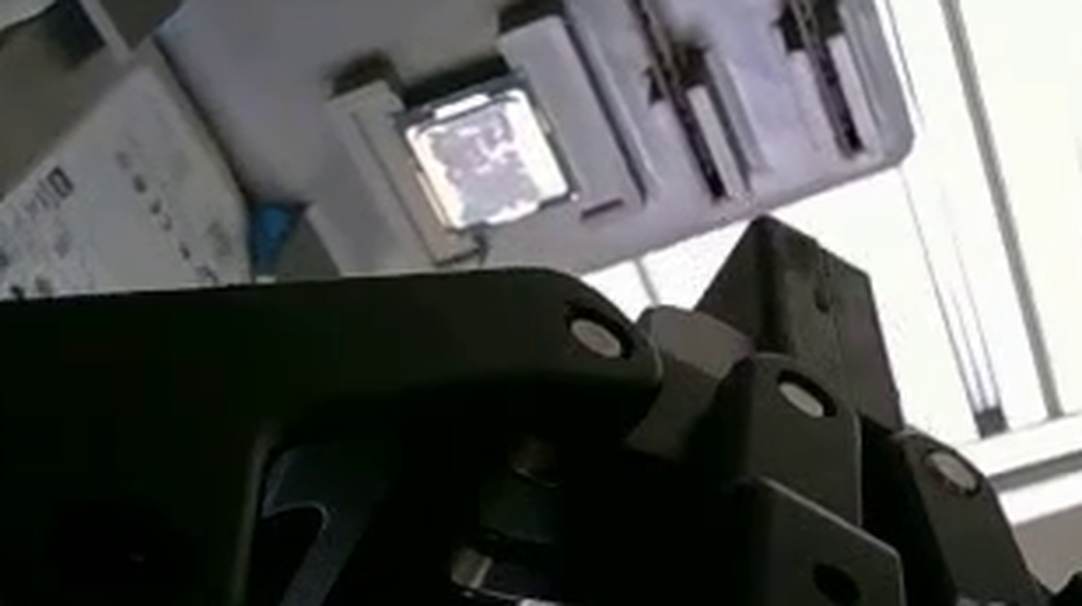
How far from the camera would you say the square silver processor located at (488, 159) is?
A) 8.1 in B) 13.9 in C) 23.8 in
B
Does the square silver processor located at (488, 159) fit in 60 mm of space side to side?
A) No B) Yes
B
